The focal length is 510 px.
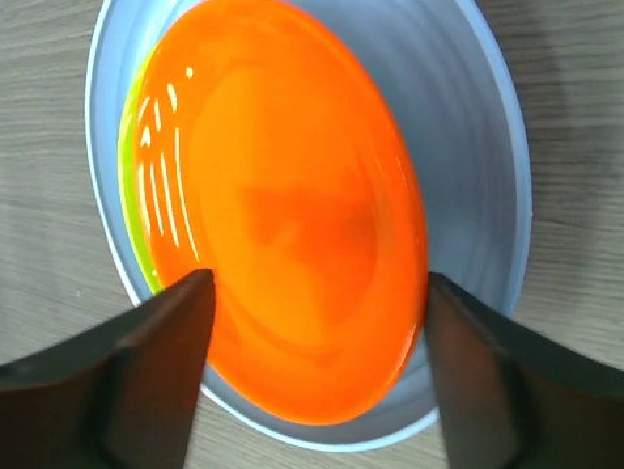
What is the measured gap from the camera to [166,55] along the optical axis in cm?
17.5

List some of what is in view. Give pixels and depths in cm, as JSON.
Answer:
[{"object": "orange plate", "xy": [285, 169], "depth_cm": 16.7}, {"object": "light blue plate", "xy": [454, 130], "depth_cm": 14.7}]

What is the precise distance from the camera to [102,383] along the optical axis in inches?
3.02

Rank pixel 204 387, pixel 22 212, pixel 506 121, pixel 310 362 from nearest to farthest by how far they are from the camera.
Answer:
pixel 506 121, pixel 310 362, pixel 204 387, pixel 22 212

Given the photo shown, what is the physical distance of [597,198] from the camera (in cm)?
15.3

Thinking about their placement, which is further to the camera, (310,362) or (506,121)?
(310,362)

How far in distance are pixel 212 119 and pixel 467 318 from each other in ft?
0.379

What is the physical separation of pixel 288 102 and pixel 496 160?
6.4 centimetres

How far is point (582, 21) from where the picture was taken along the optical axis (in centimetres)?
14.5

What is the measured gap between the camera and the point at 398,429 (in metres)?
0.171

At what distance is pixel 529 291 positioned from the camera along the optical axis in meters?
0.171

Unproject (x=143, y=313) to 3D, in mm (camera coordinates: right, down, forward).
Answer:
(-35, 16, 107)

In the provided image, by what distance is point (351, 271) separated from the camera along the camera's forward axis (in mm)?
159

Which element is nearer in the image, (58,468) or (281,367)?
(58,468)

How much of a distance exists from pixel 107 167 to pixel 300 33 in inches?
5.29

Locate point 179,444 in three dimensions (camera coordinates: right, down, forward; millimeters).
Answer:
(-30, 47, 116)

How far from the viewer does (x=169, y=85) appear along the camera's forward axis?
0.594 feet

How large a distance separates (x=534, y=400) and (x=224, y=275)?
0.475ft
